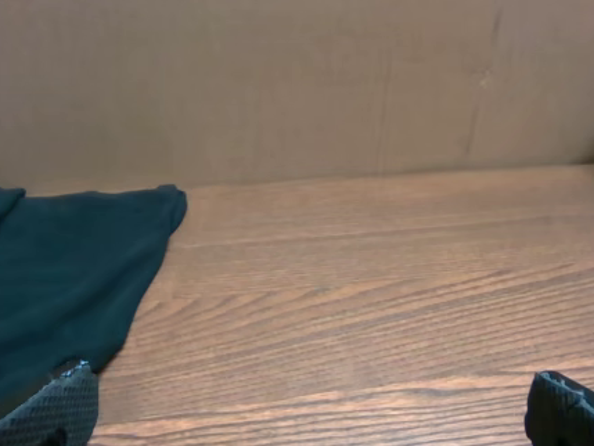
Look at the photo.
<question>What's the distance to the surface at <176, 204> from the camera position (inches)? Leave out the unit.</question>
<answer>21.0</answer>
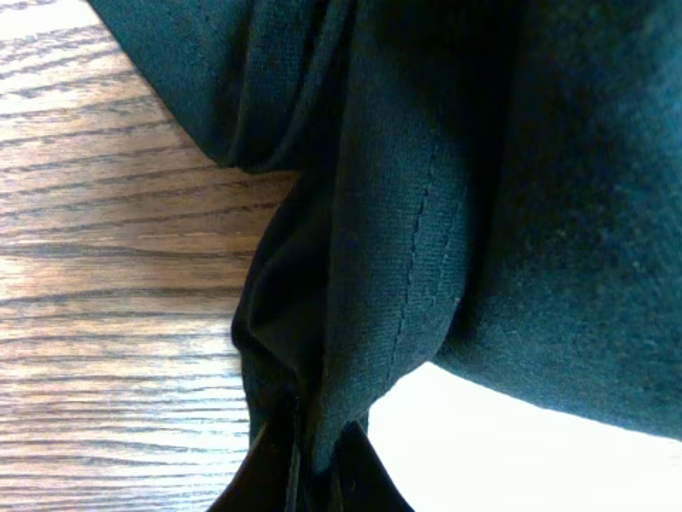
<question>What's the distance to the surface at <368, 135> from the camera position (inches)? Leave out the unit.</question>
<answer>2.9</answer>
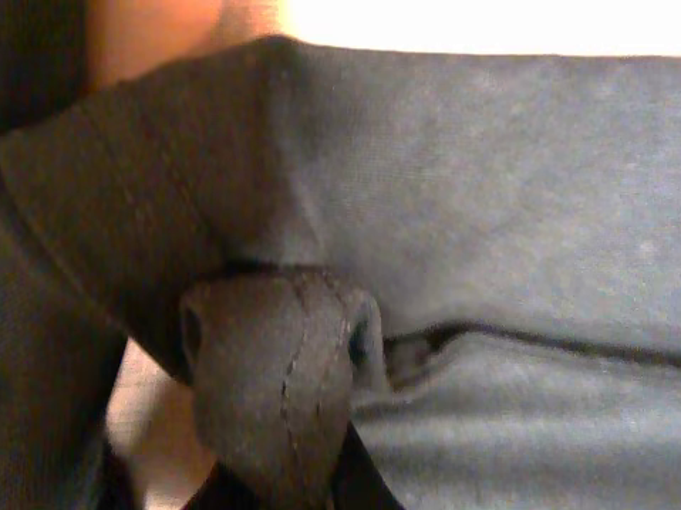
<question>What's the distance to the surface at <641, 54> from the camera position (inches)? Leave out the unit.</question>
<answer>3.8</answer>
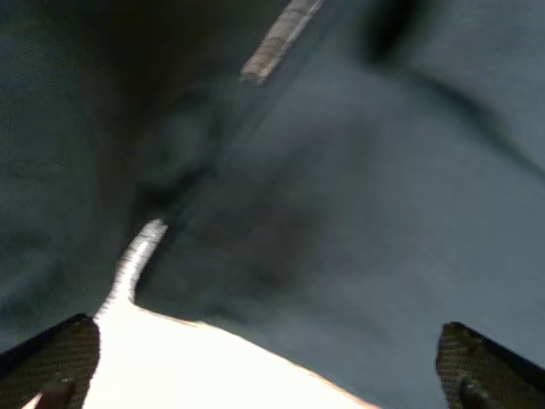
<question>What's the distance to the surface at <399, 182> from the camera position (inches)? Leave out the unit.</question>
<answer>6.0</answer>
